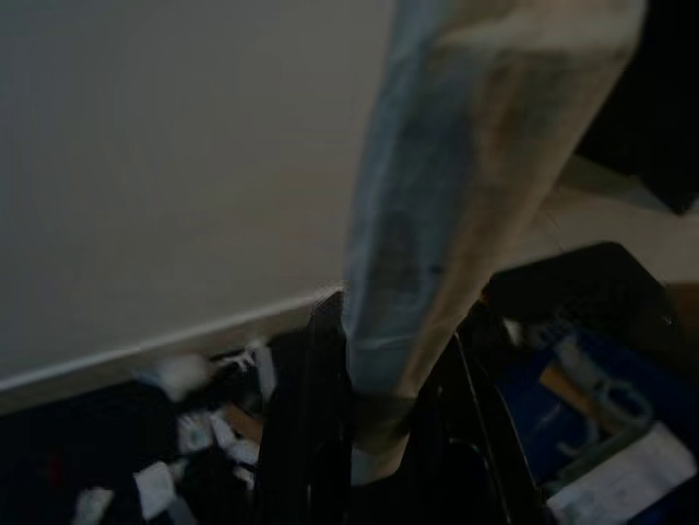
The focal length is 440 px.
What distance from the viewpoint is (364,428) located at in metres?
0.078

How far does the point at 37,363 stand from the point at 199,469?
0.265 meters

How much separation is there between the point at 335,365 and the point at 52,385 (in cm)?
69.9

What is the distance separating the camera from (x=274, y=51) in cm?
37.6

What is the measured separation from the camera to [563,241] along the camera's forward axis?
2.508ft

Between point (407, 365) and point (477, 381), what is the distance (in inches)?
0.62

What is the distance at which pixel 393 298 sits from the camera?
0.058 m

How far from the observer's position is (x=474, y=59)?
0.143 feet

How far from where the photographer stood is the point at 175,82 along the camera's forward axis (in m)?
0.372

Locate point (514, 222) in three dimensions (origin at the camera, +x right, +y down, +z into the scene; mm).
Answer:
(21, -5, 57)

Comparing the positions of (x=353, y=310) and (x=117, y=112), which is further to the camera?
(x=117, y=112)

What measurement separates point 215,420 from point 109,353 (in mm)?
179

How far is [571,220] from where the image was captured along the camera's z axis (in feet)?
2.601

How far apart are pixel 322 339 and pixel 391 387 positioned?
14 mm

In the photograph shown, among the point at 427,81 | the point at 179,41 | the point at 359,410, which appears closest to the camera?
the point at 427,81

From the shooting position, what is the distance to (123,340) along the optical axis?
1.975ft

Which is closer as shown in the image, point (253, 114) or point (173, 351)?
point (253, 114)

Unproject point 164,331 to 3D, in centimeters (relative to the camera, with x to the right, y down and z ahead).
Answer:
(-26.1, 9.8, 61.3)

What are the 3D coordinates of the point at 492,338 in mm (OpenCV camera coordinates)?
(185, 99, 569)

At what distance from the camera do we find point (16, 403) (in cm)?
61.2

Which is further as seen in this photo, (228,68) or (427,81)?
(228,68)

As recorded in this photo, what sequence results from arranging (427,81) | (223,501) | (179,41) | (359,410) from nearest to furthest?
(427,81) → (359,410) → (179,41) → (223,501)

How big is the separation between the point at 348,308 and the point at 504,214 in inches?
0.95
